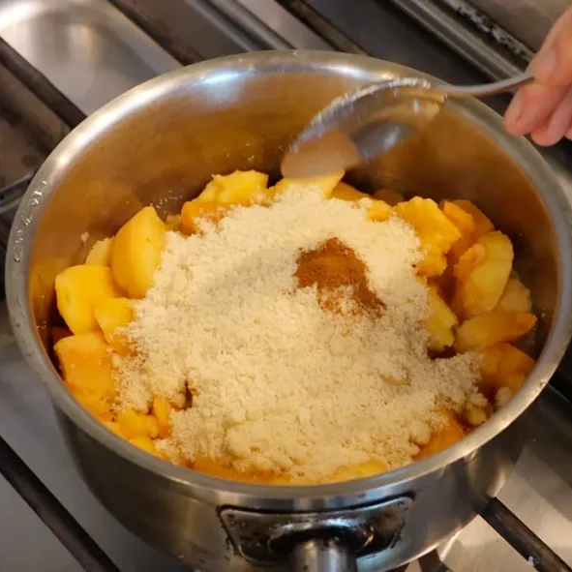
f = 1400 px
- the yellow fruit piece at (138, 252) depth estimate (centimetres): 51
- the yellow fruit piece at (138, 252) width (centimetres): 2
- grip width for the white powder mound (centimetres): 12
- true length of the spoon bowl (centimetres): 6
